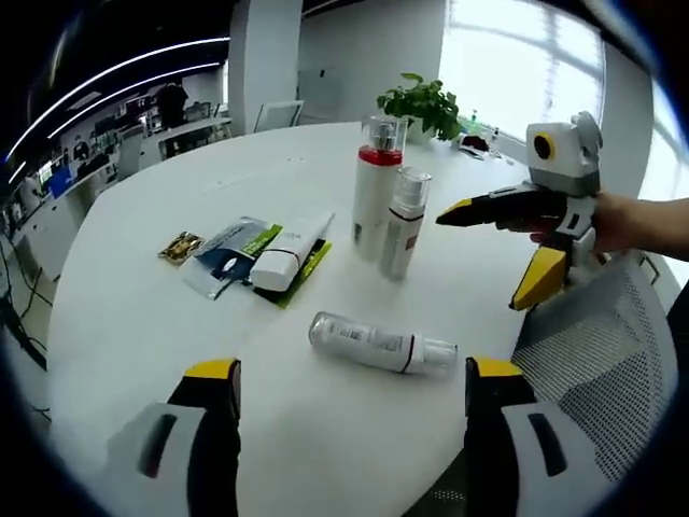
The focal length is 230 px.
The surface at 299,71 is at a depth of 269.9 centimeters.
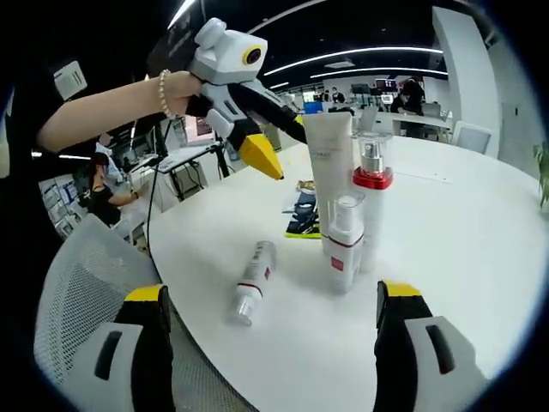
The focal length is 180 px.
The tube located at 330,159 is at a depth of 18.0 centimeters.
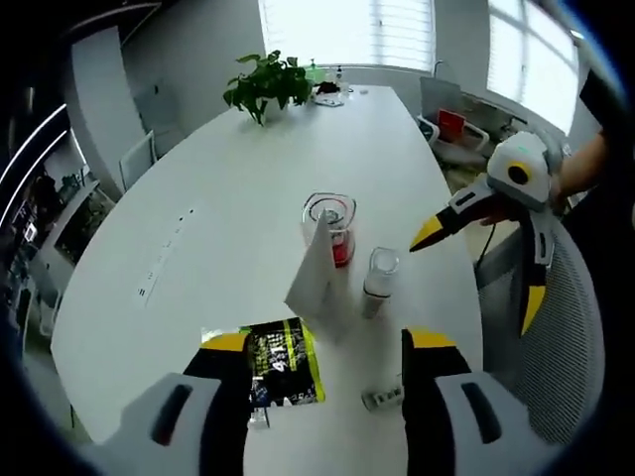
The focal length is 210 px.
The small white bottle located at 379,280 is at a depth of 18.0 centimeters.
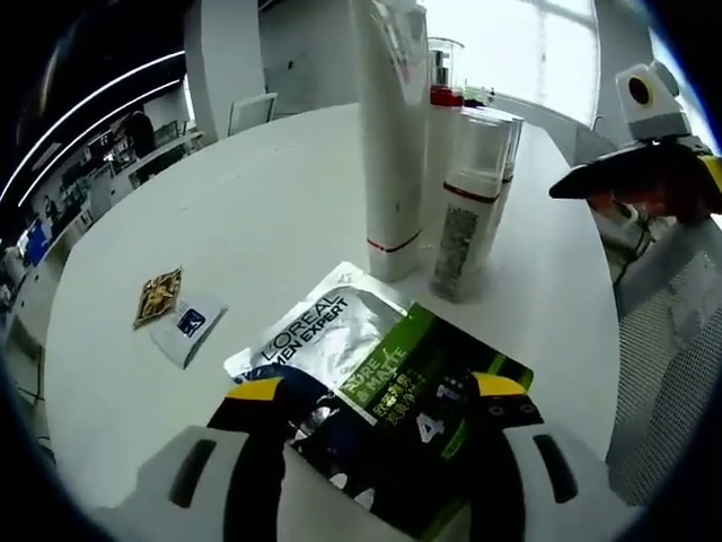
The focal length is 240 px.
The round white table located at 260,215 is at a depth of 25.9 centimeters.
